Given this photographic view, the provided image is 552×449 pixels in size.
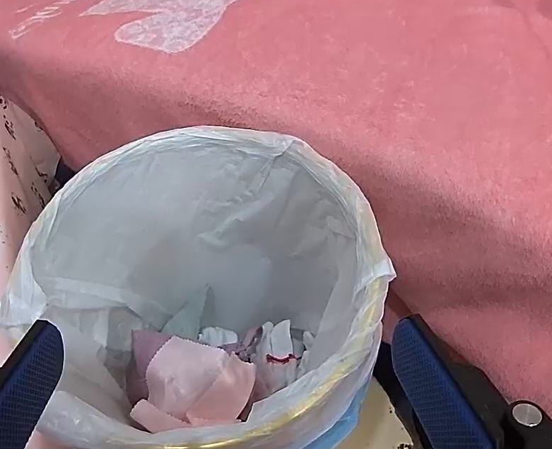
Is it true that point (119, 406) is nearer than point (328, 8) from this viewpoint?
Yes

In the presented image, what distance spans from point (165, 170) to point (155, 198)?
0.096 feet

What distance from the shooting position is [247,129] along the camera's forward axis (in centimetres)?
33.4

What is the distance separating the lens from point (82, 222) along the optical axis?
12.75 inches

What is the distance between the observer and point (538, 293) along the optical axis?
26.0cm

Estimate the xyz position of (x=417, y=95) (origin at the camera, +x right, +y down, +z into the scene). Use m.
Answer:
(0.112, -0.099, 0.322)

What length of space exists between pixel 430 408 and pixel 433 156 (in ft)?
0.722

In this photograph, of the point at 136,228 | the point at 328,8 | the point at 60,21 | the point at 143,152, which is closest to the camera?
the point at 143,152

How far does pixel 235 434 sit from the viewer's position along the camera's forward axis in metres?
0.196

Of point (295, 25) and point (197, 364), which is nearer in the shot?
point (197, 364)

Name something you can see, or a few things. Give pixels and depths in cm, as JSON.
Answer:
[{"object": "round trash bin", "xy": [359, 220], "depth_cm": 27.7}, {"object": "pink blanket", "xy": [405, 72], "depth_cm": 34.4}]

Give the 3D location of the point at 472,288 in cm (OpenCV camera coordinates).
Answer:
(14.1, 4.6, 29.0)

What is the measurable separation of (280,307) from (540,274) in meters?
0.265

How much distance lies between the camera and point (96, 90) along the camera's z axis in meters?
0.419

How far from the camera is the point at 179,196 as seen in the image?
14.95 inches

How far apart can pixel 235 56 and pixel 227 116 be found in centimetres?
6.9

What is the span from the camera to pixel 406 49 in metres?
0.368

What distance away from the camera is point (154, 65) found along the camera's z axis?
1.237 ft
